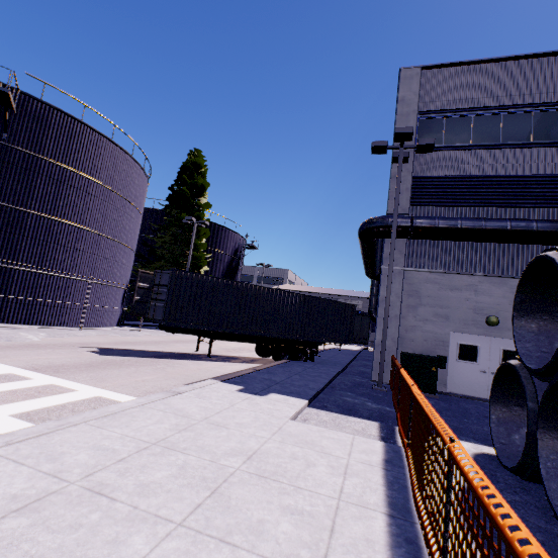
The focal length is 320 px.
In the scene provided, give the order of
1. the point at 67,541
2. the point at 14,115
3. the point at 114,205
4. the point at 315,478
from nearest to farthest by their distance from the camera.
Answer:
the point at 67,541 < the point at 315,478 < the point at 14,115 < the point at 114,205

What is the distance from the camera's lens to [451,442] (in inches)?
101

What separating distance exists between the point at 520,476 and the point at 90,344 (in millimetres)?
15446

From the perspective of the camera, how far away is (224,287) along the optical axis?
49.3 feet

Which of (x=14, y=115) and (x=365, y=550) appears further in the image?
(x=14, y=115)

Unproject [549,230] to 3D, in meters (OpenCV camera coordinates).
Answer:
(9.94, -1.75, 12.09)

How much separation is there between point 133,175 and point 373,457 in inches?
962

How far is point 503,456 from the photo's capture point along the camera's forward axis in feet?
20.0

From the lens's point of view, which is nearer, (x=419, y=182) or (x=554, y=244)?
(x=554, y=244)

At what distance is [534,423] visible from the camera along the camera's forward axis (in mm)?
5030

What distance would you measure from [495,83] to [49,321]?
2584cm

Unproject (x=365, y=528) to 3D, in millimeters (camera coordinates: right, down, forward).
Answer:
(839, 2435, 3161)

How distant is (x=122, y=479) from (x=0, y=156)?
20.1m

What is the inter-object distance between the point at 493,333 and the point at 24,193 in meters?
23.7

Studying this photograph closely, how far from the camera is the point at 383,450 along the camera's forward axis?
5397 millimetres

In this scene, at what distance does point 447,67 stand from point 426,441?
59.1 ft

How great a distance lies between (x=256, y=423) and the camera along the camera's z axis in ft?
19.3

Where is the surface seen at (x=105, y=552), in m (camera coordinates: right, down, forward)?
(-1.30, 2.04, 2.38)

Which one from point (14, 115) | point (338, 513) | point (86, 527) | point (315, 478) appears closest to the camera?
point (86, 527)

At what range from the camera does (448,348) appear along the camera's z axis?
13688 mm

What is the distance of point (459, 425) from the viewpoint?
8.50 metres

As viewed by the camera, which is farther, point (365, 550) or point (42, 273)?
point (42, 273)

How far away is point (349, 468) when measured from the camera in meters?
4.49
